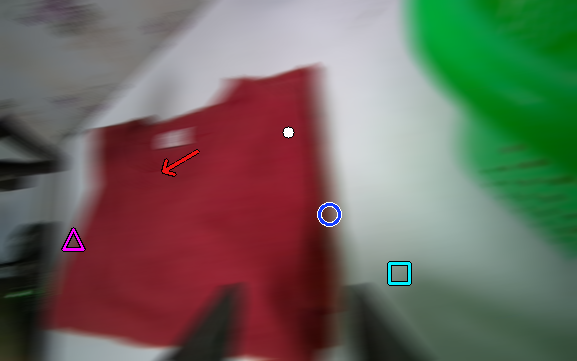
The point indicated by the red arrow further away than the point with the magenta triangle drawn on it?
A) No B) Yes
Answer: A)
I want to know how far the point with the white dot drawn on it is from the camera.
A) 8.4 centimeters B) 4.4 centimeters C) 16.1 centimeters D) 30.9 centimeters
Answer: C)
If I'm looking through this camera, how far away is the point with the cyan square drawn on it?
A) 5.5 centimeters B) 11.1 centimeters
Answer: B)
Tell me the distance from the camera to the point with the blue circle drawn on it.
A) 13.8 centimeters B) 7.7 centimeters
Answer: A)
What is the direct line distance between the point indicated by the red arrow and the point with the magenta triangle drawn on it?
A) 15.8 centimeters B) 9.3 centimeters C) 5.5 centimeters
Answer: A)
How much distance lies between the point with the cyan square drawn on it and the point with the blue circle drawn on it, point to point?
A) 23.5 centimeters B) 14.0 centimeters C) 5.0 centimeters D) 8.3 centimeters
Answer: C)
